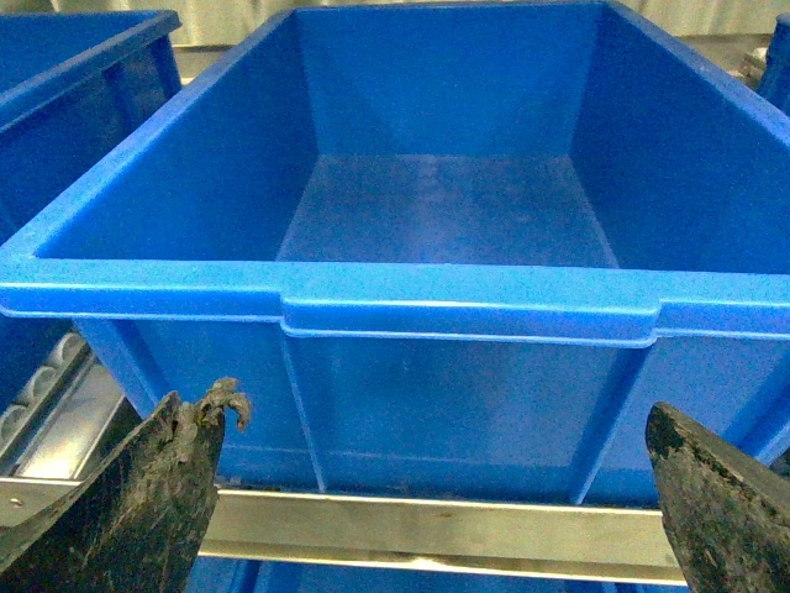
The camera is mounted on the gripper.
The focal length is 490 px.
Tell me how far the end effector's fingertips are from the empty blue box at [469, 309].
1: 0.055 m 2: 0.108 m
1: 0.055 m
